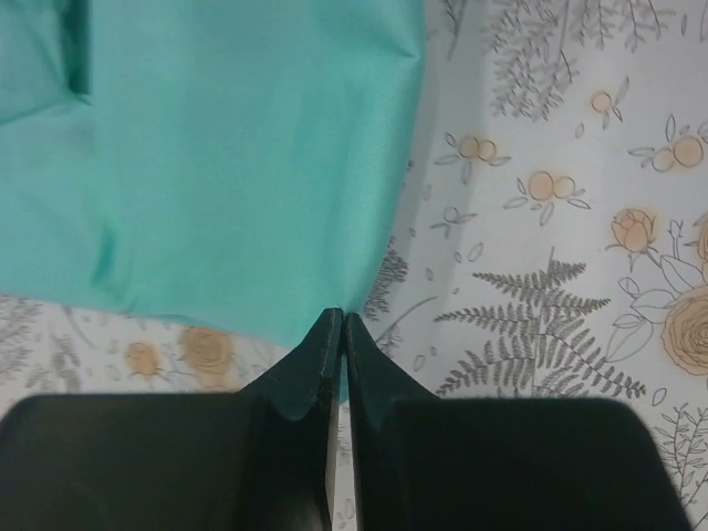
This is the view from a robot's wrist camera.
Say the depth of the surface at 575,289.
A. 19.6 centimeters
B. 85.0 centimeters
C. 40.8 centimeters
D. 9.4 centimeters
A
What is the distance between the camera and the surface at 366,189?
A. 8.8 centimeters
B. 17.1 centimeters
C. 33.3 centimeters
B
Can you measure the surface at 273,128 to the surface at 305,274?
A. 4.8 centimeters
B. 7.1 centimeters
B
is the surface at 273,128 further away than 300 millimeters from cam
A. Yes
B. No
B
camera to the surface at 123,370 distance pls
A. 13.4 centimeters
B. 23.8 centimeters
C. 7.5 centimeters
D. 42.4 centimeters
B
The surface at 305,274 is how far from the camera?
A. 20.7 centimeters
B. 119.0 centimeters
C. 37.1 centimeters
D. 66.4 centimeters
A
